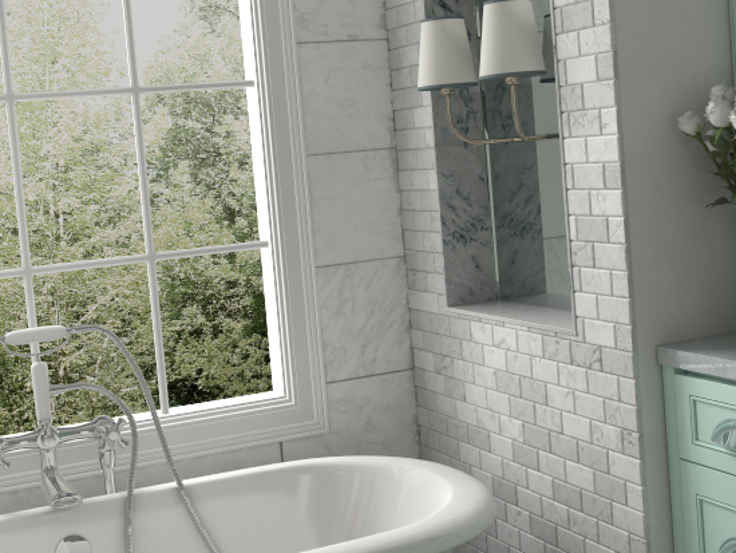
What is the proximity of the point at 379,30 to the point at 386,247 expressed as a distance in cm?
72

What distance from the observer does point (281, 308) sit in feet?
12.6

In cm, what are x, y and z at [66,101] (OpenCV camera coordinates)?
(-219, -127, 849)

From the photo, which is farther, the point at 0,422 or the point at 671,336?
the point at 0,422

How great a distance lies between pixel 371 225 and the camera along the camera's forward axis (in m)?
3.96

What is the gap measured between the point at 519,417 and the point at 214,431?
3.21 ft

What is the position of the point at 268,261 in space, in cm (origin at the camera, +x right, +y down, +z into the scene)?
(-33, -5, 386)

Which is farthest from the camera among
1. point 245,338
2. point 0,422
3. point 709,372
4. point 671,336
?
point 245,338

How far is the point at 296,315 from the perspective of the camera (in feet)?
12.7

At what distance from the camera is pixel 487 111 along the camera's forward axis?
3767 millimetres

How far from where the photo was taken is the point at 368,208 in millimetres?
3948

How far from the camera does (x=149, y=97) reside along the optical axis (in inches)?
344

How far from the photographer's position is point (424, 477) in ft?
11.2

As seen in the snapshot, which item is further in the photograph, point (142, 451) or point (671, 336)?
point (142, 451)

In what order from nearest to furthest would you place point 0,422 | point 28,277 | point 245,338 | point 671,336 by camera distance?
point 671,336 → point 28,277 → point 0,422 → point 245,338

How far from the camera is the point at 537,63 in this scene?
3145 millimetres

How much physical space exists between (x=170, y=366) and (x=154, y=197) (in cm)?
128

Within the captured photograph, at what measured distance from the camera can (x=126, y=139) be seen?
8698mm

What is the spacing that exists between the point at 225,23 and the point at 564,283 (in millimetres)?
6026

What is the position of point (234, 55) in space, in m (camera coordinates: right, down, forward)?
(-1.02, -1.69, 9.00)

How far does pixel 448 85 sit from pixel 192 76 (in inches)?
225

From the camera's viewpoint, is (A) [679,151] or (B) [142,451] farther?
(B) [142,451]

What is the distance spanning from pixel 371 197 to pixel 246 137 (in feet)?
17.4
